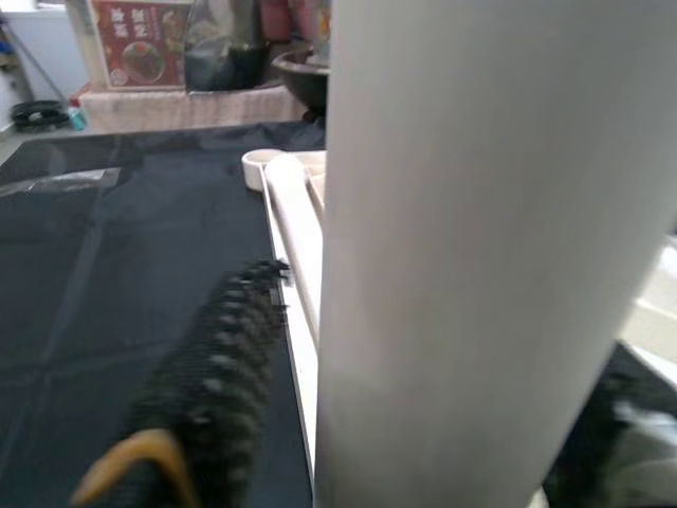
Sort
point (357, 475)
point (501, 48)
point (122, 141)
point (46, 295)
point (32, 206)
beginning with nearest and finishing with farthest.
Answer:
point (501, 48)
point (357, 475)
point (46, 295)
point (32, 206)
point (122, 141)

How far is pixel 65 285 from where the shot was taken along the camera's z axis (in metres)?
0.332

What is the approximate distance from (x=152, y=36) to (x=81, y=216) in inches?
25.30

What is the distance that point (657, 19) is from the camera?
42 millimetres

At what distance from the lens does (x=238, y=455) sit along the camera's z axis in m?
0.064

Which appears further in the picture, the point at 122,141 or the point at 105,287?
the point at 122,141

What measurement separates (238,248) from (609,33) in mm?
365

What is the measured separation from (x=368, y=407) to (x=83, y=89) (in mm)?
1097

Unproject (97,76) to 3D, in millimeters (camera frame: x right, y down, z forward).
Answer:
(-546, -384, 918)

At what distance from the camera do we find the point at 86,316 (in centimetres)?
30.3

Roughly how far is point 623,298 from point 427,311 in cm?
3.0

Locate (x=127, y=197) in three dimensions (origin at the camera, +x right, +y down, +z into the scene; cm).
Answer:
(-23.9, -5.9, 45.8)

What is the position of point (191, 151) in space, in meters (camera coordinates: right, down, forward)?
(-0.213, -0.137, 0.580)

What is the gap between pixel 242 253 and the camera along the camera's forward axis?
380 millimetres

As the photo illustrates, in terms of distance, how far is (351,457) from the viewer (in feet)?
0.229

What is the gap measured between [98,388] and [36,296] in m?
0.118

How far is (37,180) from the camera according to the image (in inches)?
19.15

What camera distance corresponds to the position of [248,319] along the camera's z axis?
0.251 feet

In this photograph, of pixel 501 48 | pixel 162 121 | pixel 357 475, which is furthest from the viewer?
pixel 162 121

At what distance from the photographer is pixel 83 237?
0.390 metres

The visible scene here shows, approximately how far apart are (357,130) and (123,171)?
0.537 metres

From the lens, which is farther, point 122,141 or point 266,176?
point 122,141

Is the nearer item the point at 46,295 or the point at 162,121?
the point at 46,295
